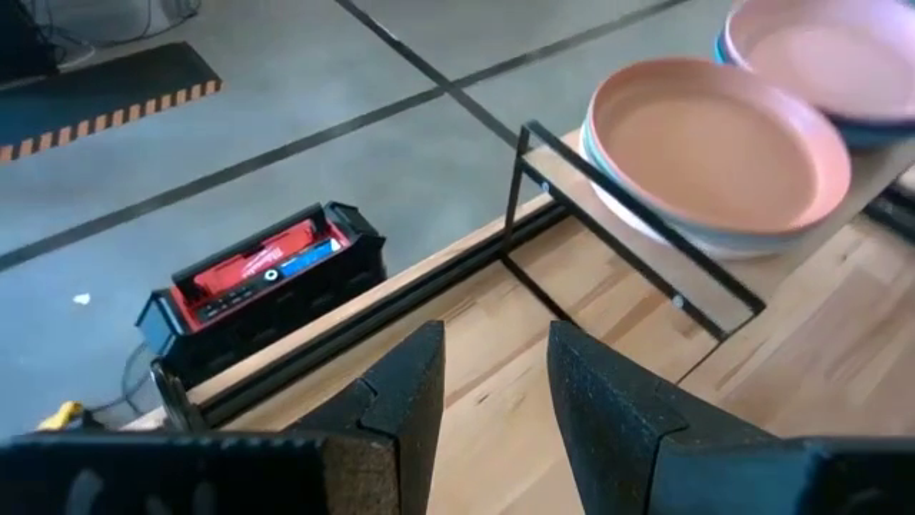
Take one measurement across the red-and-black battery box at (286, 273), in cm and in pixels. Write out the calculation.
Real size ≈ 52.7 cm
Edge pixels: (150, 348), (372, 226)
Apparent size = √((372 - 150)² + (348 - 226)²) = 253 px
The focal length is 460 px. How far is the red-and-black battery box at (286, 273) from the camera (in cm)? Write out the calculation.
Depth = focal length × real size / apparent size = 460 × 52.7 / 253 = 95.8 cm
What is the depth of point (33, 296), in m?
1.420
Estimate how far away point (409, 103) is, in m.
2.162
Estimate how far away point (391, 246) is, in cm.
161.2
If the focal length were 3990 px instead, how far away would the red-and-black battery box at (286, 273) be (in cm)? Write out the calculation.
Depth = focal length × real size / apparent size = 3990 × 52.7 / 253 = 831.1 cm
